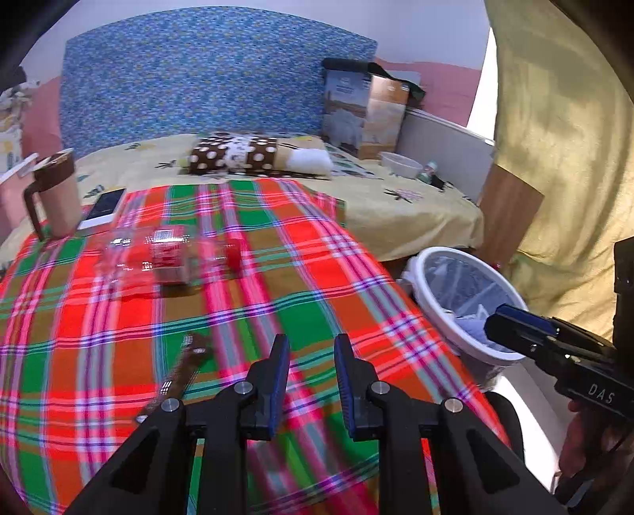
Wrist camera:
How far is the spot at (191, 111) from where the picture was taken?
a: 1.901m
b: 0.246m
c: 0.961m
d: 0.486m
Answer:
c: 0.961m
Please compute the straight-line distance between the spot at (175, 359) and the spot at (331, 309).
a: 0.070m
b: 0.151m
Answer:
b: 0.151m
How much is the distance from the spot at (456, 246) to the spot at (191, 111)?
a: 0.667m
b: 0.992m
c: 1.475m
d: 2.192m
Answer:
c: 1.475m
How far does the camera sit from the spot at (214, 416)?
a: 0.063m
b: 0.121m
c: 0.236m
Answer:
a: 0.063m
